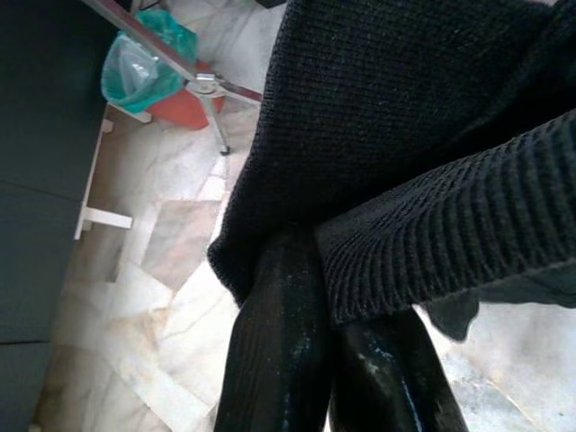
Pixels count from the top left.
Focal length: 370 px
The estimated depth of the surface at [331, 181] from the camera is 8.0 centimetres.
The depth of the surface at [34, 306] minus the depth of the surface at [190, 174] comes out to -19.0 centimetres.
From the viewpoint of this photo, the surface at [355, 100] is 6.7 centimetres away.
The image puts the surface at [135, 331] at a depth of 100.0 centimetres.
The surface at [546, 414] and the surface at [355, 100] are 67.5 centimetres apart.
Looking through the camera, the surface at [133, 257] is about 108.4 centimetres away.
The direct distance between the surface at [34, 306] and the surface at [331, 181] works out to 100.6 centimetres.
